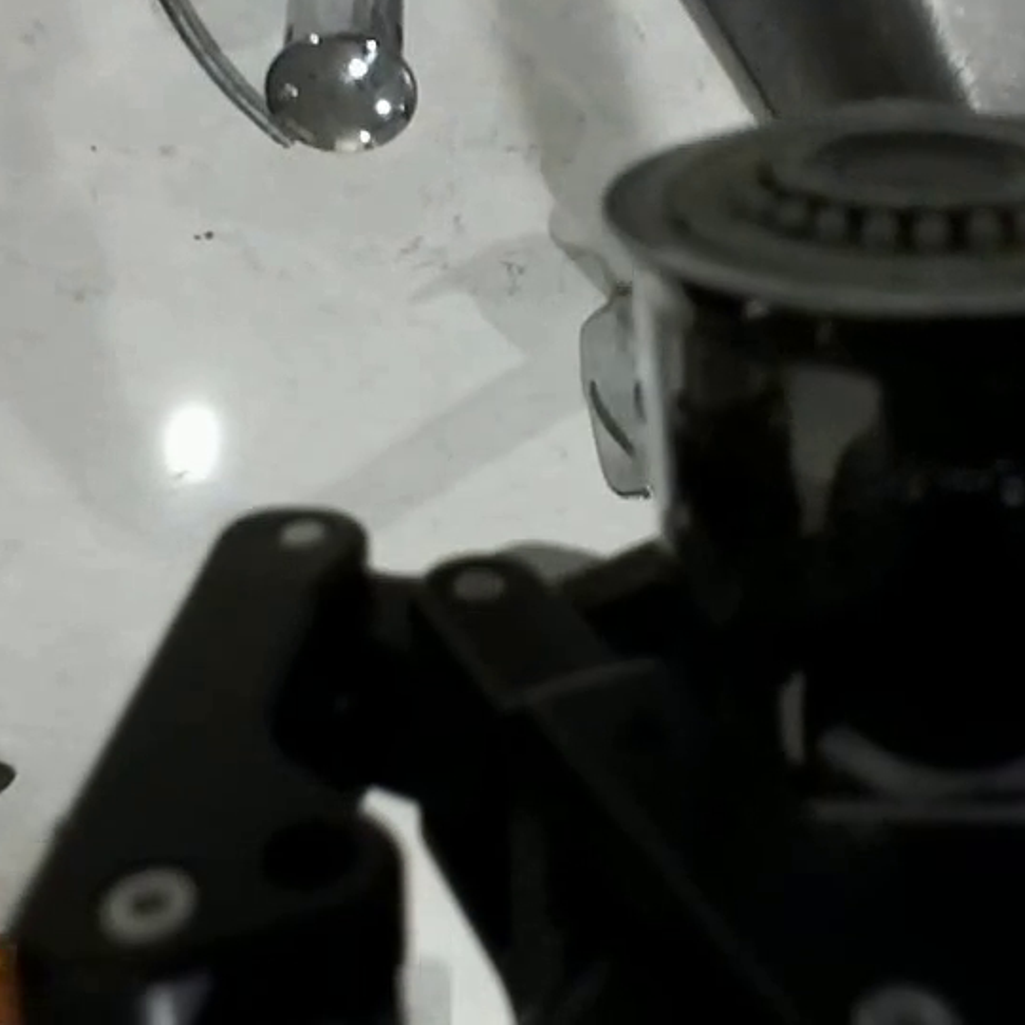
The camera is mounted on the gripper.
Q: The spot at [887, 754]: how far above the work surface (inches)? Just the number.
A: 12.0
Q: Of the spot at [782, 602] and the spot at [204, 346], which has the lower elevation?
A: spot at [204, 346]
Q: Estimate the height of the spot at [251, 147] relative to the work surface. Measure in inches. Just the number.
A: 0.0
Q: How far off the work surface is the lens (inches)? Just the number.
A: 14.0
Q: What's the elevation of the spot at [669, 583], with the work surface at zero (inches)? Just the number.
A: 11.3
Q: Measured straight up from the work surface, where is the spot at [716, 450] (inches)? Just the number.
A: 11.2
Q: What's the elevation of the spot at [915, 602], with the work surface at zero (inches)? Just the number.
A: 11.7
